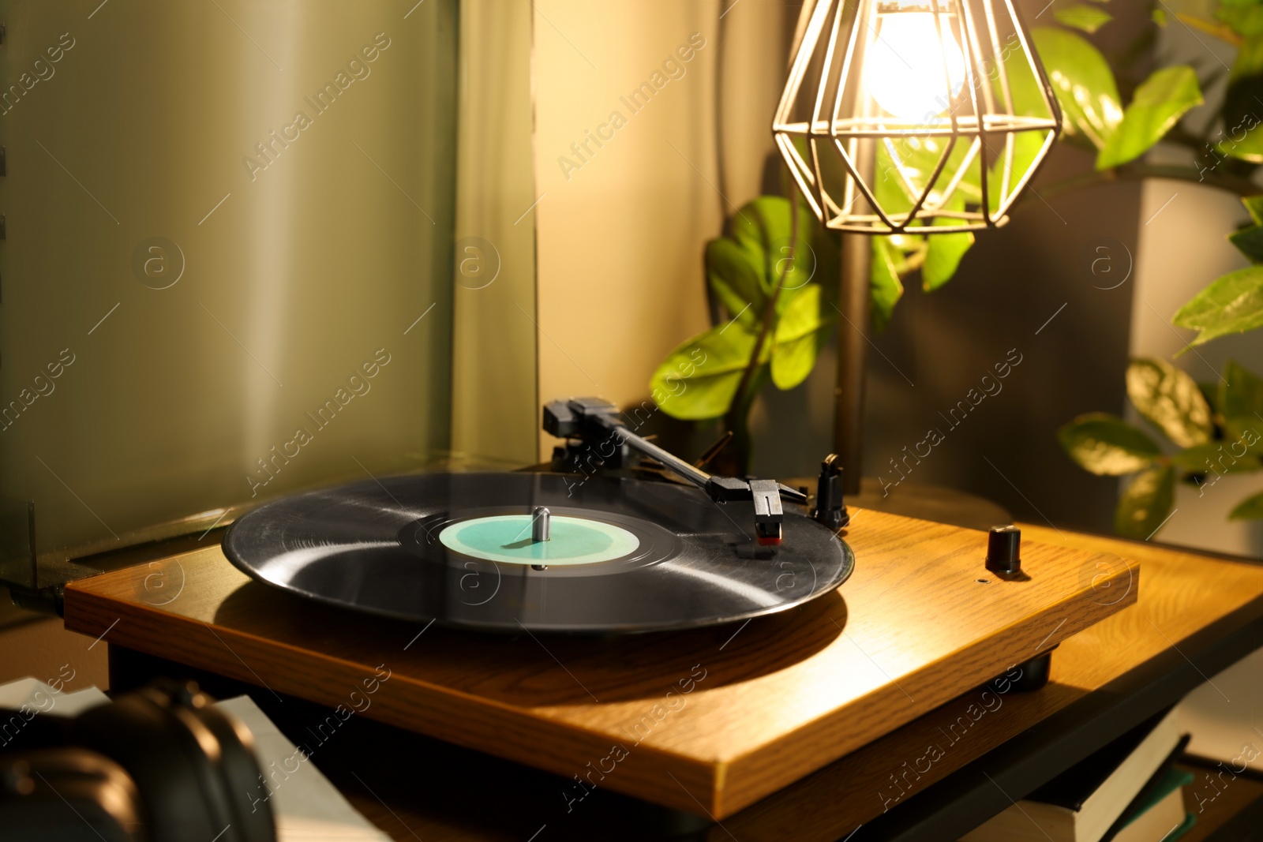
Question: How long is the vinyl record at <532, 580>, measured along its longest visible side? Answer in cm.
Answer: 29.5

